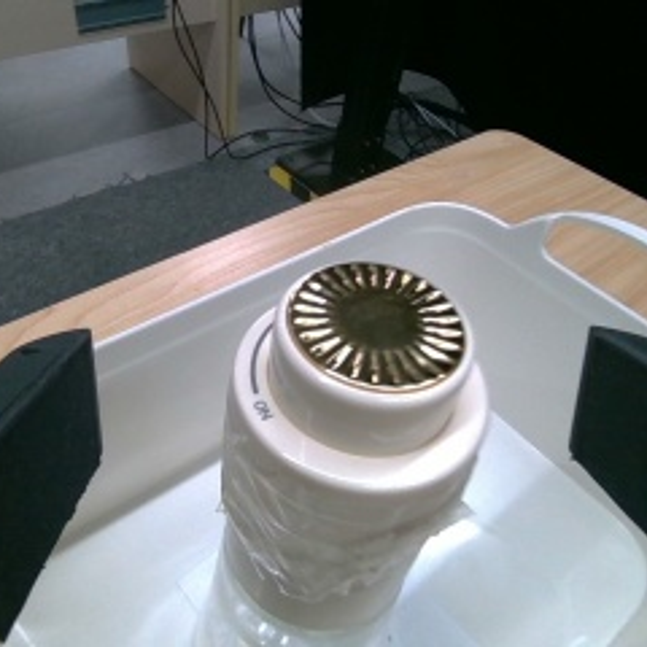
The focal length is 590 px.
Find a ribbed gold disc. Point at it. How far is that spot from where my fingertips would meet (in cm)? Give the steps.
Where the fingertips would meet: pixel (322, 362), depth ~ 11.4 cm
Ribbed gold disc: pixel (378, 330), depth ~ 8.9 cm
Forward = object depth - fingertip depth = 8.9 - 11.4 = -2.5 cm
Right of the fingertips ~ 0.7 cm
Down from the fingertips ~ -0.6 cm
Total distance = sqrt(forward**2 + right**2 + down**2) = sqrt((-2.5)**2 + 0.7**2 + (-0.6)**2) = 2.7 cm
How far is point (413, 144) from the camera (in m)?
1.692
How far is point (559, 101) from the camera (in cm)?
104.3
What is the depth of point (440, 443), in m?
0.089
